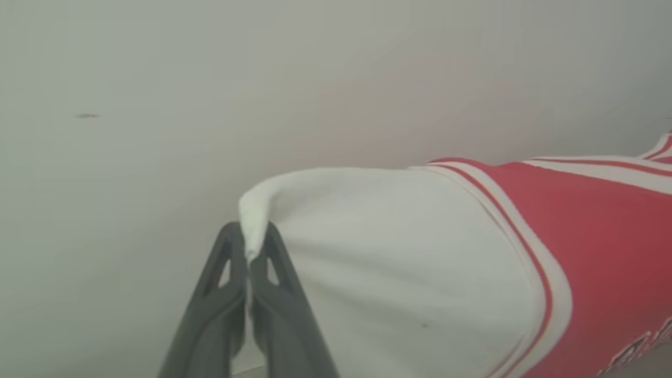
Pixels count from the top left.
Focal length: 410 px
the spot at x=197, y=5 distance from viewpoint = 23 centimetres
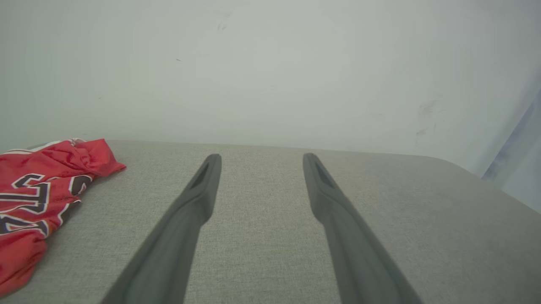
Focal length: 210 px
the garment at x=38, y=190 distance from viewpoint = 22 centimetres
